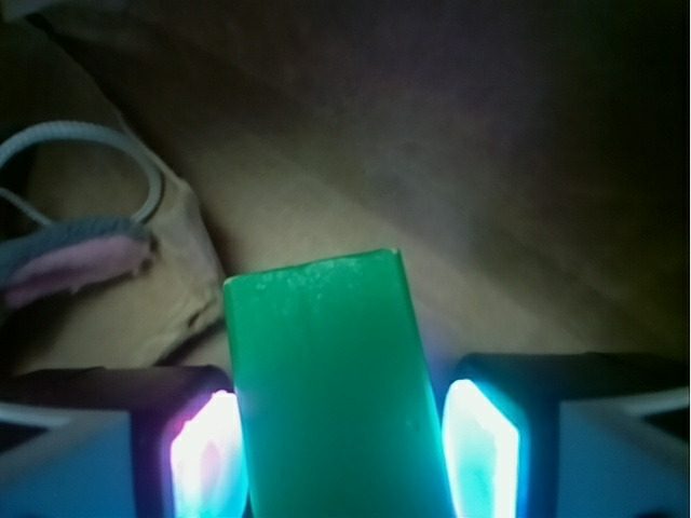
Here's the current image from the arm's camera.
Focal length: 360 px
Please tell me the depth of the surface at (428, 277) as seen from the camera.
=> 0.07 m.
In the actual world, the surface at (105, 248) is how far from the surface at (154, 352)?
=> 0.02 m.
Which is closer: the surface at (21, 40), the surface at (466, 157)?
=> The surface at (466, 157).
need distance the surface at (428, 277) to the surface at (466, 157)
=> 0.02 m.
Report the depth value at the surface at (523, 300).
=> 0.07 m.
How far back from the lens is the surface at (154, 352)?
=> 0.07 m.
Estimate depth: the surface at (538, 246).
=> 0.06 m.
